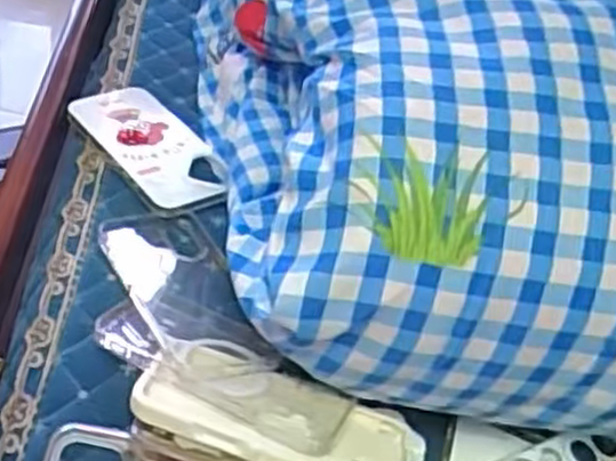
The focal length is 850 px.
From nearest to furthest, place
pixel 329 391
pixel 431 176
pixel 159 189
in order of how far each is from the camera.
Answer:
pixel 431 176
pixel 329 391
pixel 159 189

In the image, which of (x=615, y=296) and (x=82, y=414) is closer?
(x=615, y=296)

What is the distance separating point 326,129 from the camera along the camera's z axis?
0.442 m

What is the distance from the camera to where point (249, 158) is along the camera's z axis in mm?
569

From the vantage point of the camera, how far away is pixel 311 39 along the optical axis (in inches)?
19.53

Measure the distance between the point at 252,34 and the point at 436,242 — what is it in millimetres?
276

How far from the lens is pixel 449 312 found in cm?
41.8

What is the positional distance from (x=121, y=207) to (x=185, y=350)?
0.438ft

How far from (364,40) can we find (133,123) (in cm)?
24.0

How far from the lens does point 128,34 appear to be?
2.460 feet

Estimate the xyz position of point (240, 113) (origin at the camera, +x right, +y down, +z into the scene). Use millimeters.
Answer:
(-50, -84, 603)

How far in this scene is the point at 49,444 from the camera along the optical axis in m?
0.462

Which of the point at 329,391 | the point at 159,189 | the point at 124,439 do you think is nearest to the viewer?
the point at 124,439

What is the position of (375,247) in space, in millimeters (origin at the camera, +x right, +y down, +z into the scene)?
(29, 7, 405)

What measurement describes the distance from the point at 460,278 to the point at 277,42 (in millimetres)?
269

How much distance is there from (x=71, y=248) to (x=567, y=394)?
0.314 m

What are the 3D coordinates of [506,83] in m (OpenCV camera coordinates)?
(0.095, -0.074, 0.438)

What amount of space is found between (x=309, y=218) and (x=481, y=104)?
101 mm

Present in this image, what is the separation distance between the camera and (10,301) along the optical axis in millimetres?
595

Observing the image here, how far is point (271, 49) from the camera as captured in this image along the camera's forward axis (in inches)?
24.37

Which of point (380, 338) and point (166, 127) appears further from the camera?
point (166, 127)

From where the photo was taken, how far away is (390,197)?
1.333 ft
